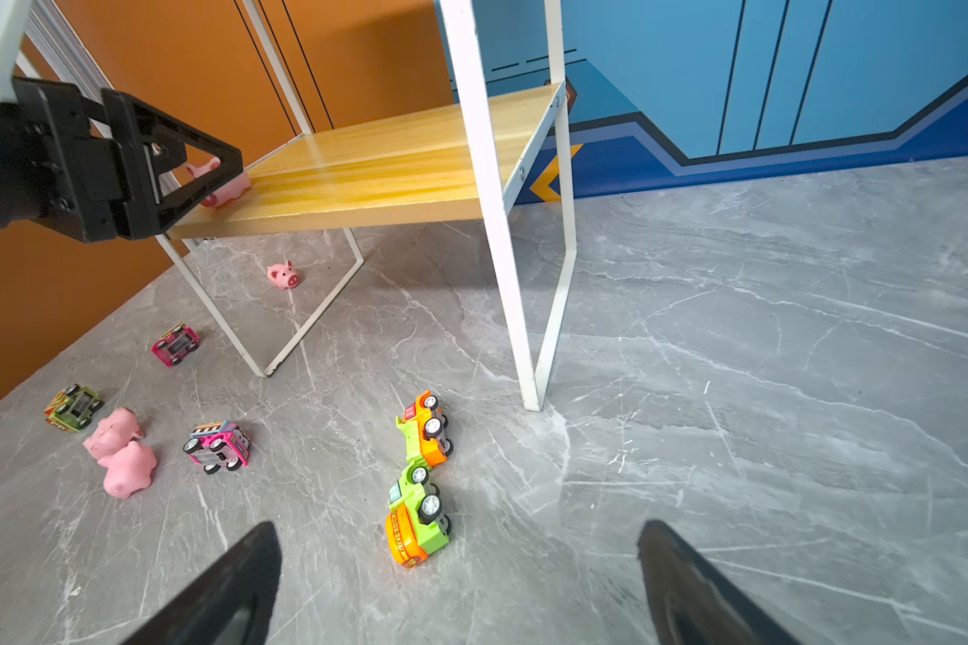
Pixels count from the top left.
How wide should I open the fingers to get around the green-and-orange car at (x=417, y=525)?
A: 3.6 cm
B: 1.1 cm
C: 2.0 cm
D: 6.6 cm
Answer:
A
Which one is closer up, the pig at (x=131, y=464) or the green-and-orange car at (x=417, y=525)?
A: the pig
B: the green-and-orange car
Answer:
B
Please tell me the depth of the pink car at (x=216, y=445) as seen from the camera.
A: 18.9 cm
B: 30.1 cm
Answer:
B
